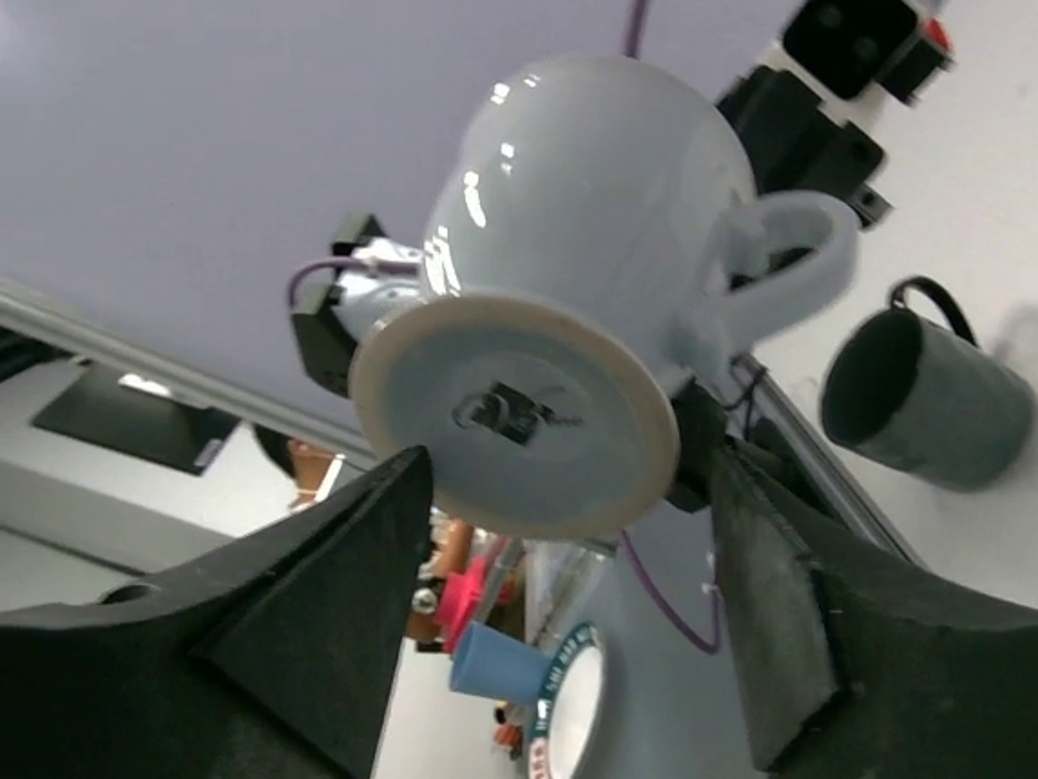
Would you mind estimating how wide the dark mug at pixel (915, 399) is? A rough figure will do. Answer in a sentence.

To grasp the dark mug at pixel (915, 399), the gripper must open about 12cm.

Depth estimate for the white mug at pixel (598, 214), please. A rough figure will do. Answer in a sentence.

The camera is separated from the white mug at pixel (598, 214) by 15cm.

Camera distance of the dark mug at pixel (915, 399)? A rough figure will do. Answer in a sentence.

The z-distance from the camera to the dark mug at pixel (915, 399) is 38cm.

